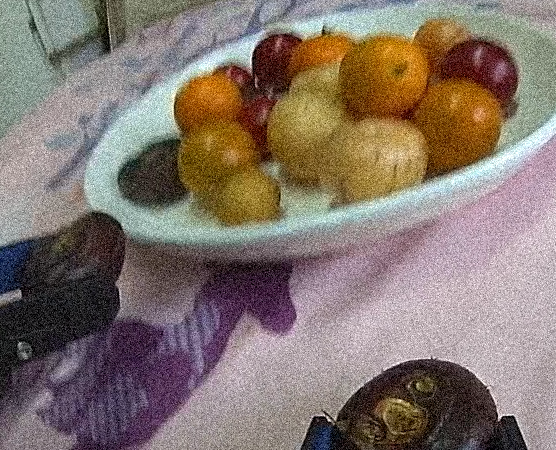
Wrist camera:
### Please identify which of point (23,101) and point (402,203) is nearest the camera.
Point (402,203).

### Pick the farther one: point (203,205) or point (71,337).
Point (203,205).

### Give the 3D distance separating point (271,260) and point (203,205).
6.8 cm.

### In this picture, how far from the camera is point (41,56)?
134.4 cm.

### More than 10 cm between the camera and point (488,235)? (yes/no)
Yes.

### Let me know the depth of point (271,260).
18.5 cm.

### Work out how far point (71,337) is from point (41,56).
147.8 cm.

